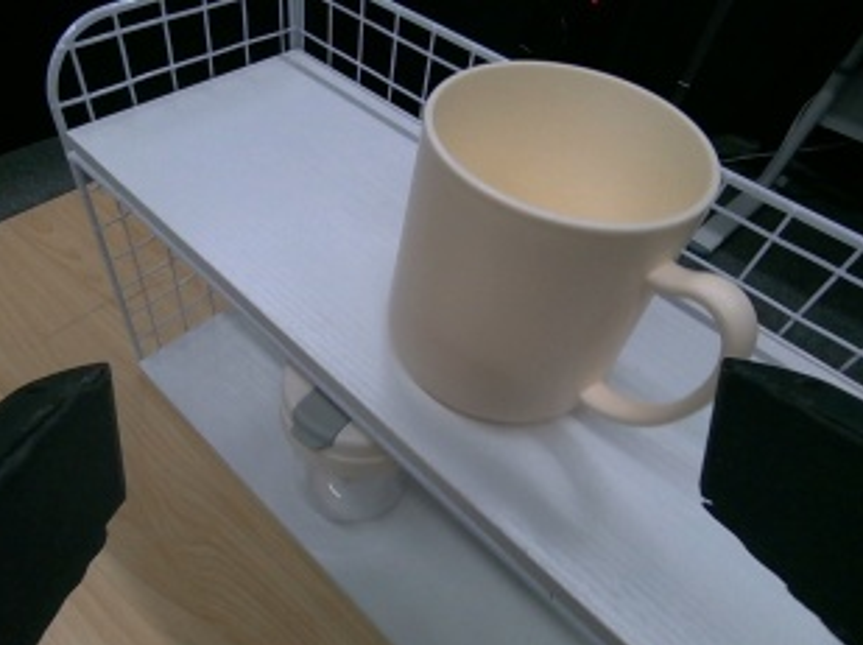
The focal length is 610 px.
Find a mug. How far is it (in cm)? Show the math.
Pixel: (568, 182)
Endpoints: (571, 407), (578, 67)
Apparent size = √((578 - 571)² + (407 - 67)²) = 340 px
Actual size ≈ 11.2 cm
Depth = focal length × actual size / apparent size = 610 × 11.2 / 340 = 20.1 cm
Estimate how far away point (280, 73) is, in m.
0.355
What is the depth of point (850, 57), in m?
1.448
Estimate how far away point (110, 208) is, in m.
0.570
